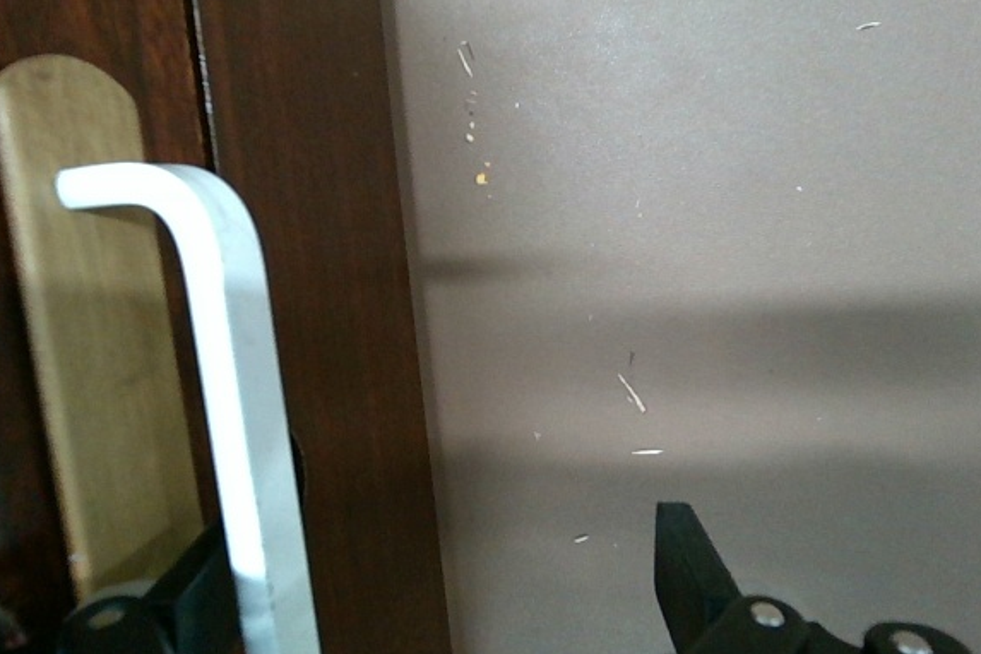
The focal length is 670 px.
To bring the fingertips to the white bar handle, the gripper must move 4.0 centimeters to the left, 7.5 centimeters up and 4.5 centimeters back.
